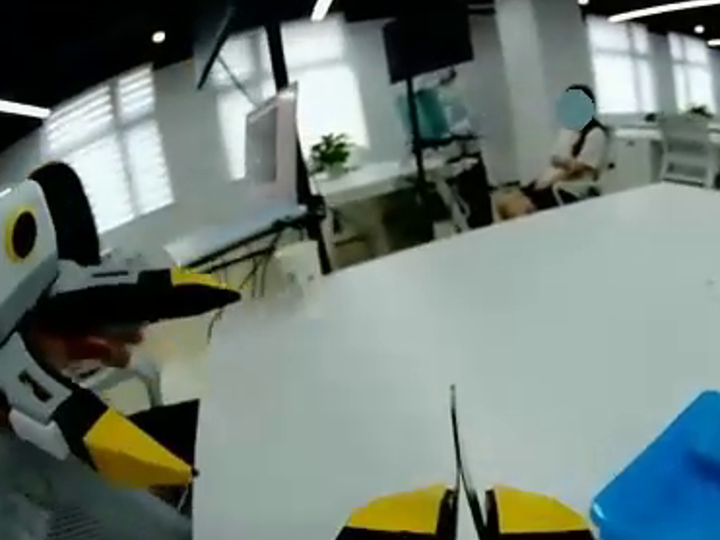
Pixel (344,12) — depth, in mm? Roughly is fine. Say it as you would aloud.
Four thousand millimetres
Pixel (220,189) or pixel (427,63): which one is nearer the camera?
Pixel (427,63)
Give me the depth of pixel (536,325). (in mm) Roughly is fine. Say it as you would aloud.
Four hundred three millimetres
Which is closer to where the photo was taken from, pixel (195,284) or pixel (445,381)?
Pixel (195,284)
